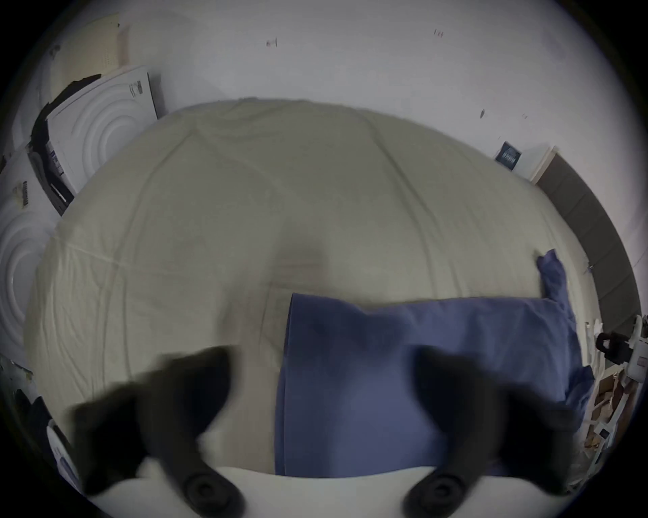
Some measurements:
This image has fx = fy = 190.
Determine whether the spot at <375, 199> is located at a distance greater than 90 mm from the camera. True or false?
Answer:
True
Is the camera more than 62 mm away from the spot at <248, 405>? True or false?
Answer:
True
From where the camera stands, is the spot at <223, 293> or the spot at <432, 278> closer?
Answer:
The spot at <223, 293>
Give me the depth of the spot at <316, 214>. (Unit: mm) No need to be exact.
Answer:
184 mm
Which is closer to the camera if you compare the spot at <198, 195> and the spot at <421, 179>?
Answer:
The spot at <198, 195>
